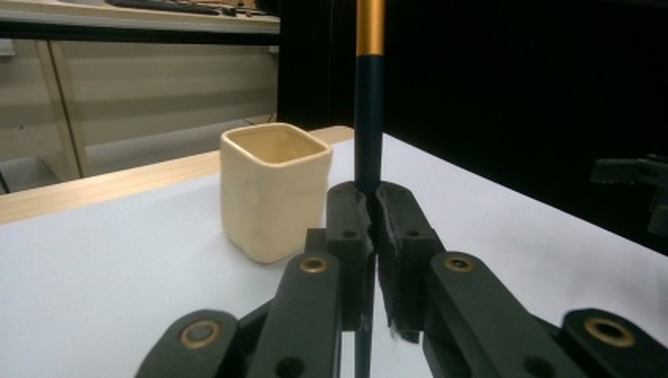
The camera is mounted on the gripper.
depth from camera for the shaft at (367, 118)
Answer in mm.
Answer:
82 millimetres.
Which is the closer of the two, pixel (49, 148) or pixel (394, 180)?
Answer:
Pixel (394, 180).
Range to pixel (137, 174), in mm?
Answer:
468 millimetres.
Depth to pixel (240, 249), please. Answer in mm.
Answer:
342 millimetres.
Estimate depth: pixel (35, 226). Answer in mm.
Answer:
323 millimetres.
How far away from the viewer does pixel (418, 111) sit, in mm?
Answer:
1195 millimetres.
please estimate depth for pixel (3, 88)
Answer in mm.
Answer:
1078 millimetres.
